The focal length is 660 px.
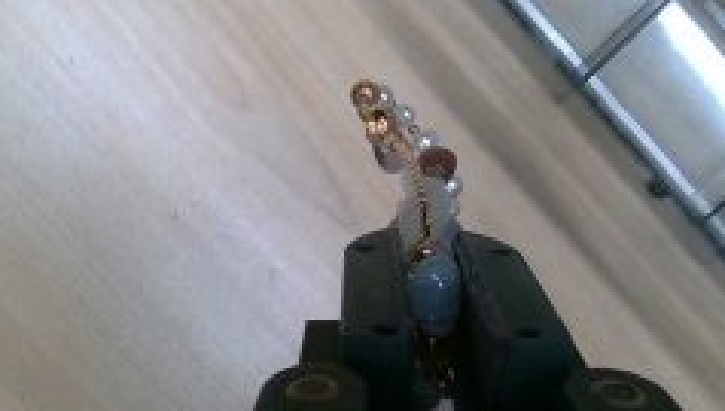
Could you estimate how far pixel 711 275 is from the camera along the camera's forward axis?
7.80 inches

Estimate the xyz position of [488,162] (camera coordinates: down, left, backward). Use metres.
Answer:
(-0.012, -0.038, -0.199)

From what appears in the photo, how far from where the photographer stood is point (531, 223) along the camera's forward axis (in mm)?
200

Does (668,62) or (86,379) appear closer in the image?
(668,62)

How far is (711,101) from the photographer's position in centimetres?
19.3

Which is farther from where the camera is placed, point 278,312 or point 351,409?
point 278,312

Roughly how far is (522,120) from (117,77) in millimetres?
122

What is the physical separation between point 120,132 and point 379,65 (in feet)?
0.267

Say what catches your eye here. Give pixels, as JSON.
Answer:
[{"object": "beaded bracelet", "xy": [421, 205]}]

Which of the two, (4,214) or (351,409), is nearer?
(351,409)

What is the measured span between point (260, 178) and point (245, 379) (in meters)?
0.065

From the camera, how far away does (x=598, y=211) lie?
19.9cm

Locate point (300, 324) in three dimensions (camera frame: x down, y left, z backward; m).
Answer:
(0.038, 0.020, -0.208)

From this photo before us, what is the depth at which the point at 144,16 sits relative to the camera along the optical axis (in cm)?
20.2

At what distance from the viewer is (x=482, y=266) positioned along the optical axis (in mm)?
96

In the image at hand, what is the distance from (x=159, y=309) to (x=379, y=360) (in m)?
0.148

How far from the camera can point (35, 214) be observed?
21.0 cm

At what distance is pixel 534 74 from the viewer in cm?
19.6
